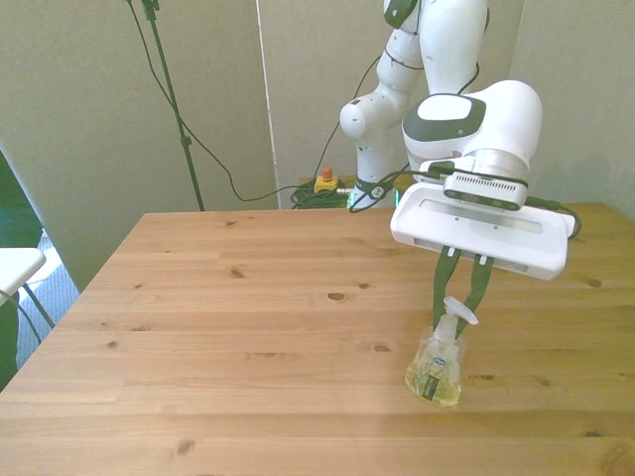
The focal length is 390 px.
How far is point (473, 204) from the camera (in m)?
0.479
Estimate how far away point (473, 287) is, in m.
0.443
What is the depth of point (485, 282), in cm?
44.2
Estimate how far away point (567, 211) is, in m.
0.460
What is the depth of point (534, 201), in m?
0.472
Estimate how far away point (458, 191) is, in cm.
48.9
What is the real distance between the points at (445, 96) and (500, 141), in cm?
9.1
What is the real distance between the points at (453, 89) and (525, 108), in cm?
9.1
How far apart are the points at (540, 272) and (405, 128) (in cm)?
24.9
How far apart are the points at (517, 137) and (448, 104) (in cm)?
9.3
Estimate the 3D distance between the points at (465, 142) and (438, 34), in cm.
22.9
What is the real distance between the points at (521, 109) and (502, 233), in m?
0.167
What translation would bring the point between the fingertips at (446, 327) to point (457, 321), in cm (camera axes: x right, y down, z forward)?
0.8, -0.9, -1.1
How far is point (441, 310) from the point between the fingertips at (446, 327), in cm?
2.1
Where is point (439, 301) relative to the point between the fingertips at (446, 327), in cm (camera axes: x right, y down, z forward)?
-0.8, -2.9, 0.4
